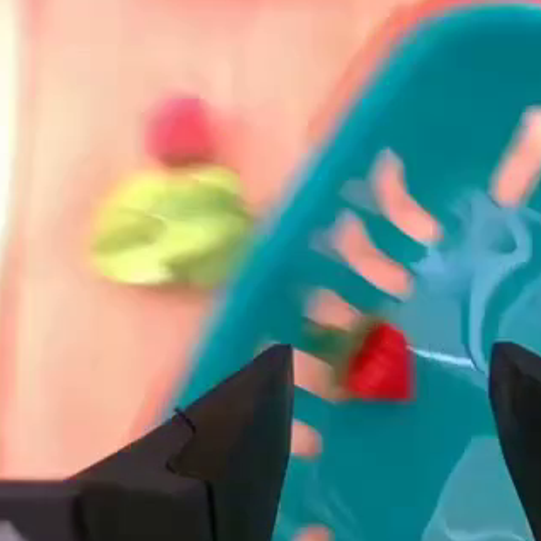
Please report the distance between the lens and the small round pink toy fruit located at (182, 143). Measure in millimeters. Looking through the camera, the small round pink toy fruit located at (182, 143) is about 241 mm away.
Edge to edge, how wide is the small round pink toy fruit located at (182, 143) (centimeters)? Width-wise, the small round pink toy fruit located at (182, 143) comes in at 2.9 cm.
